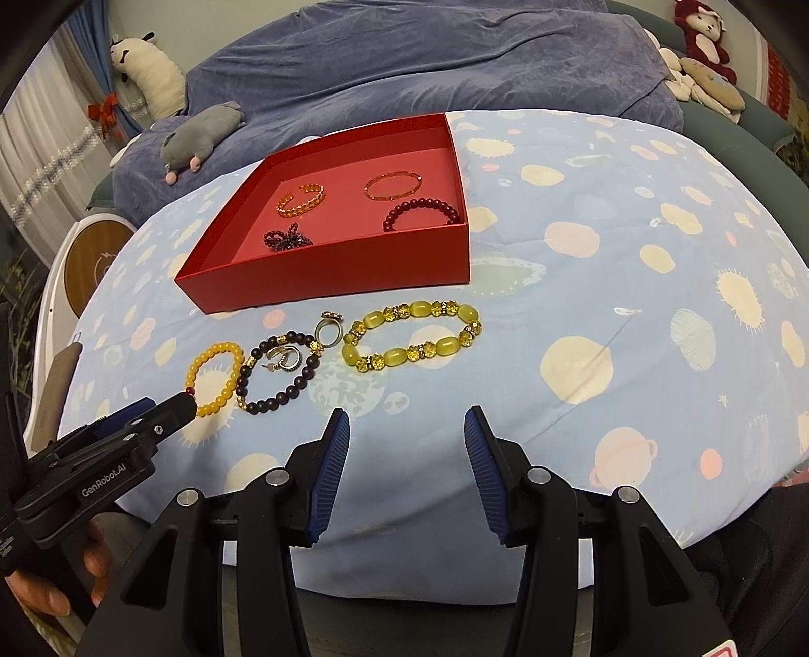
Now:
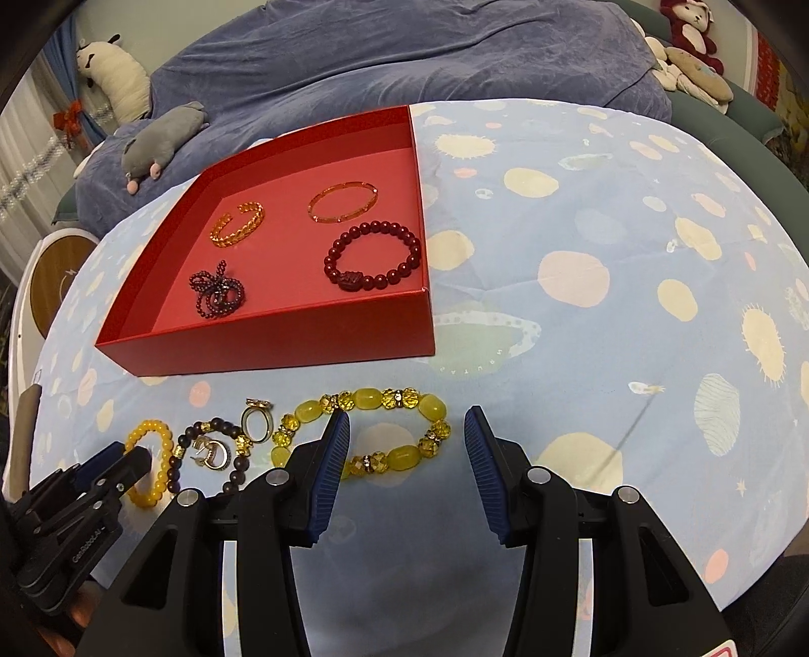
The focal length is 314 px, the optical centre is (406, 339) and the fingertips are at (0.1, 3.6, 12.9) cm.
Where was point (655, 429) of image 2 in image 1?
[636, 339]
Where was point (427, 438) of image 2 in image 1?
[465, 331]
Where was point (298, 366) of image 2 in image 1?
[363, 292]
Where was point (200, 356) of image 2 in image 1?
[275, 288]
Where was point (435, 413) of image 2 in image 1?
[470, 316]
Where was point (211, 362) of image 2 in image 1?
[285, 293]
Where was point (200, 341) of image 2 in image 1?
[277, 273]
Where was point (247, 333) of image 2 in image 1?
[321, 264]
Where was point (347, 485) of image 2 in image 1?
[404, 368]
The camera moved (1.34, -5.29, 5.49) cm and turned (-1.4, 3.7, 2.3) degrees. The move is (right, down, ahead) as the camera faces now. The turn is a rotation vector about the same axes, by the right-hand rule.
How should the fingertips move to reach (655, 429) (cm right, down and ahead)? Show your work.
Same point in image 1: (636, 339)
Lens distortion: too large to triangulate
Depth by eye ≈ 11.2 cm
Right of the camera ≈ 12.0 cm
Down from the camera ≈ 4.4 cm
From the fingertips = (right, down, depth) − fingertips = (12.0, 4.4, 11.2) − (0.1, 3.6, 12.9) = (11.9, 0.8, -1.7) cm
Between the fingers? no
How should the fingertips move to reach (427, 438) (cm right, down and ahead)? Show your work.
Same point in image 1: (465, 331)
Lens distortion: small
Corrected for the turn = (465, 331) rotated by (1.4, -3.7, -2.3) degrees = (444, 321)
Shift in y = 321 − 438 = -117 px
Pixels from centre = 321 − 339 = -18 px
Depth = (focal length × move down − pixels from centre × move ahead) ÷ shift = (314 × (-5.29) − (-18) × 5.49) ÷ (-117) = (-1661.06 − (-98.82)) ÷ (-117) = -1562.24 ÷ (-117) = 13.4 cm
Right of the camera = (x − centre x) × depth ÷ focal length = (427 − 406) × 13.4 ÷ 314 = 0.9 cm
Down from the camera = (y − centre y) × depth ÷ focal length = (438 − 339) × 13.4 ÷ 314 = 4.2 cm
From the fingertips = (right, down, depth) − fingertips = (0.9, 4.2, 13.4) − (0.1, 3.6, 12.9) = (0.8, 0.6, 0.5) cm
Between the fingers? yes
